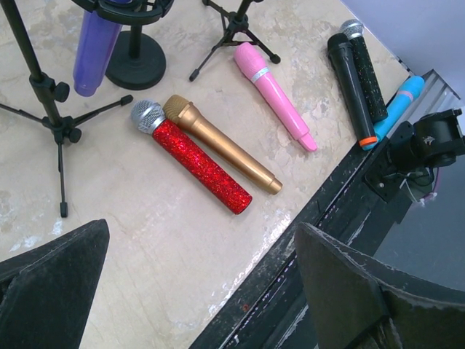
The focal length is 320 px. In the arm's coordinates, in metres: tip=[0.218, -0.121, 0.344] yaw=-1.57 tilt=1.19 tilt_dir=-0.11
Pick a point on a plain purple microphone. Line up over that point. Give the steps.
Plain purple microphone: pixel (100, 31)
Spot straight below the gripper: (149, 267)
Offset right in the picture ≈ -0.074 m
Offset up in the picture ≈ 0.188 m
Picture right, in the arm's axes = (cos(yaw), sin(yaw)) = (cos(-1.57), sin(-1.57)) = (0.001, -1.000)
Picture up, in the arm's axes = (-sin(yaw), cos(yaw)) = (1.000, 0.001)
Move = offset right × picture right + offset up × picture up = -0.074 × (0.001, -1.000) + 0.188 × (1.000, 0.001) = (0.188, 0.074) m
Goal = tip + move = (0.218, -0.121) + (0.188, 0.074) = (0.406, -0.047) m
Distance to move = √(0.188² + 0.074²) = 0.202 m
Lined up before moving (within 0.02 m)? 0.202 ≥ 0.02, so no
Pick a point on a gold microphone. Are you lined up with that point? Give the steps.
Gold microphone: pixel (183, 114)
Spot straight below the gripper: (149, 267)
Offset right in the picture ≈ 0.033 m
Offset up in the picture ≈ 0.229 m
Picture right, in the arm's axes = (cos(yaw), sin(yaw)) = (cos(-1.57), sin(-1.57)) = (0.001, -1.000)
Picture up, in the arm's axes = (-sin(yaw), cos(yaw)) = (1.000, 0.001)
Move = offset right × picture right + offset up × picture up = 0.033 × (0.001, -1.000) + 0.229 × (1.000, 0.001) = (0.229, -0.033) m
Goal = tip + move = (0.218, -0.121) + (0.229, -0.033) = (0.447, -0.154) m
Distance to move = √(0.229² + (-0.033)²) = 0.231 m
Lined up (within 0.02 m)? 0.231 ≥ 0.02, so no
